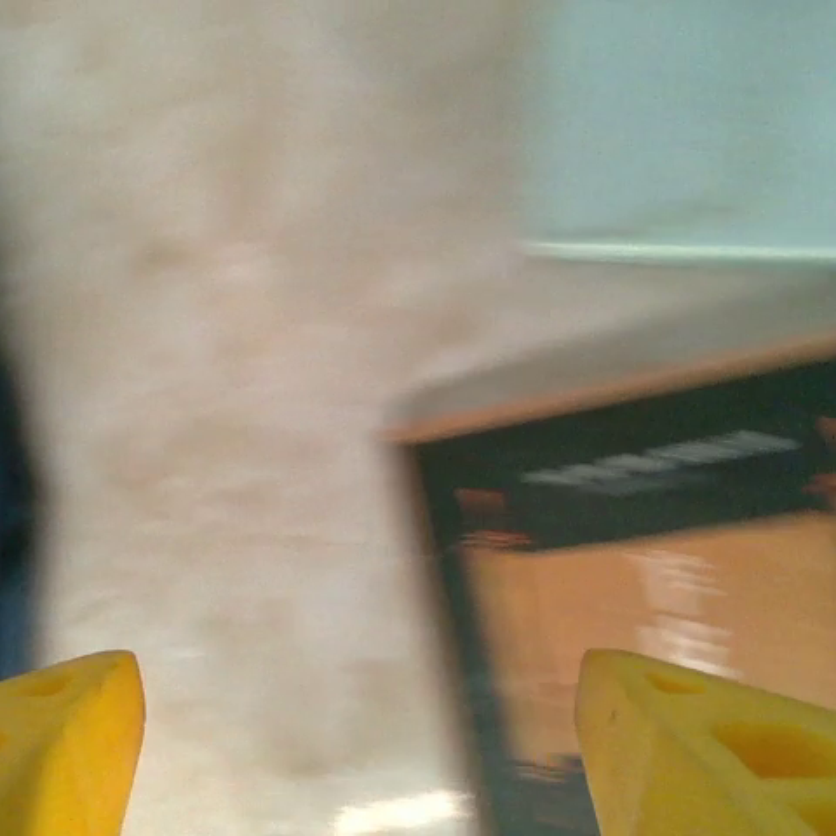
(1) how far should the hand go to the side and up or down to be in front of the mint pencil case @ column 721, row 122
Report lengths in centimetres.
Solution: right by 8.5 / up by 6.7
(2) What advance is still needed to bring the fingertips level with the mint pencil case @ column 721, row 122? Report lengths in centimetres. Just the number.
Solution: 10.3
